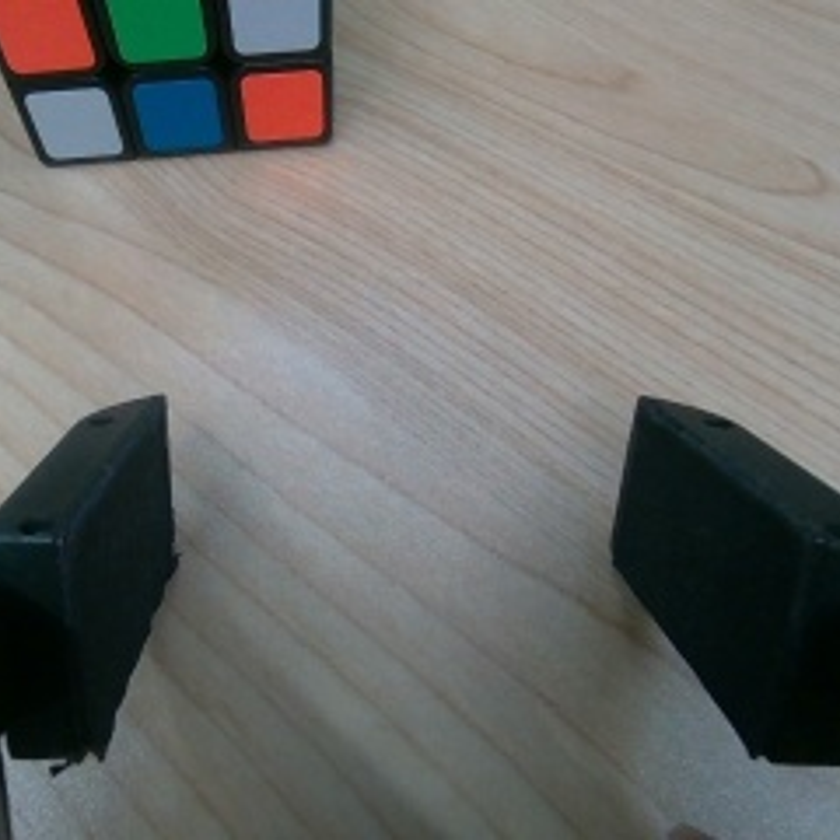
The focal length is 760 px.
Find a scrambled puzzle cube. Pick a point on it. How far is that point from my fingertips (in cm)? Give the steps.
Where the fingertips would meet: at (381, 463), depth ≈ 11.2 cm
Scrambled puzzle cube: at (145, 78), depth ≈ 12.9 cm
Ahead = object depth - fingertip depth = 12.9 - 11.2 = 1.7 cm
Right of the fingertips ≈ -3.9 cm
Down from the fingertips ≈ -6.4 cm
Distance = sqrt(ahead^2 + right^2 + down^2) = sqrt(1.7^2 + (-3.9)^2 + (-6.4)^2) = 7.7 cm
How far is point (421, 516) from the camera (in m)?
0.108
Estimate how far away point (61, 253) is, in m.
0.133
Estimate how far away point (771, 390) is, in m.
0.118
